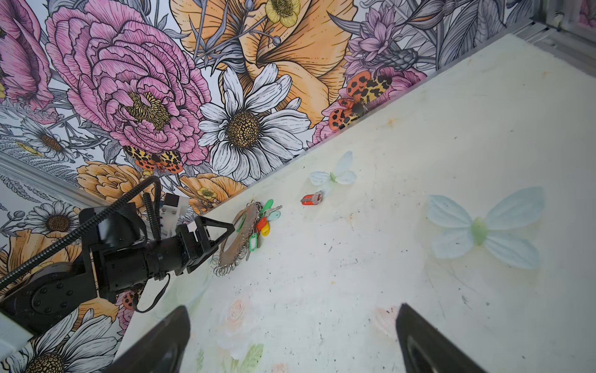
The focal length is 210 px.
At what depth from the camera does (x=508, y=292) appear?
0.197m

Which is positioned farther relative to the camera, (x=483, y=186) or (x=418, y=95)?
(x=418, y=95)

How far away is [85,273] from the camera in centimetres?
28.0

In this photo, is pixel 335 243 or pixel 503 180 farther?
pixel 335 243

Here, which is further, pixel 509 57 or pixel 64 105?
pixel 64 105

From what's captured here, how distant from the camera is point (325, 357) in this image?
267mm

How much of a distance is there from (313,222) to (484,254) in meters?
0.243

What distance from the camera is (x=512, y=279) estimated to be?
200 millimetres

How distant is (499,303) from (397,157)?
0.221m

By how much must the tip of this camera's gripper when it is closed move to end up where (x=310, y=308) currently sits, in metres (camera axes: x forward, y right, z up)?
(0.221, 0.028, -0.106)

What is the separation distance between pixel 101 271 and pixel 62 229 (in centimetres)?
60.1

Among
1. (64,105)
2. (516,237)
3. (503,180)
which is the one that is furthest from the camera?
(64,105)

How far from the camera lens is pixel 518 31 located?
1.141ft

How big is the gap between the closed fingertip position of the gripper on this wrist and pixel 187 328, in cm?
4.5

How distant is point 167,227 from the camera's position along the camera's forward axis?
0.398m

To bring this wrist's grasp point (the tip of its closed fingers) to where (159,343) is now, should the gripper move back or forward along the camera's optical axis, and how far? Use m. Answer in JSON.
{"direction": "back", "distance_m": 0.024}

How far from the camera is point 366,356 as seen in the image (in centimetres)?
24.1

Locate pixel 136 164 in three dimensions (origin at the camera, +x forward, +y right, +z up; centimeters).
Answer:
(63.2, -47.2, 9.4)

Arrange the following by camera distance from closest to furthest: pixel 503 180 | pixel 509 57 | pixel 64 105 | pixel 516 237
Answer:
1. pixel 516 237
2. pixel 503 180
3. pixel 509 57
4. pixel 64 105

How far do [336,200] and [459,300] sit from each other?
0.218m

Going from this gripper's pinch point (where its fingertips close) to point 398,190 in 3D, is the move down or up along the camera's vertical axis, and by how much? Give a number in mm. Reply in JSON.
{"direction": "up", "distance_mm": 60}

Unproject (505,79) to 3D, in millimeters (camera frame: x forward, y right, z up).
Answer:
(303, 309, 160)

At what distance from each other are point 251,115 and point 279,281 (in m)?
0.355

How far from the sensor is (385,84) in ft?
1.451

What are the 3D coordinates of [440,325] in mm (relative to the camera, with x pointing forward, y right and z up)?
(216, 153, -124)

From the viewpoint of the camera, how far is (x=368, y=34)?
379mm

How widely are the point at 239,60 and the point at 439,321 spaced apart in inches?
19.57
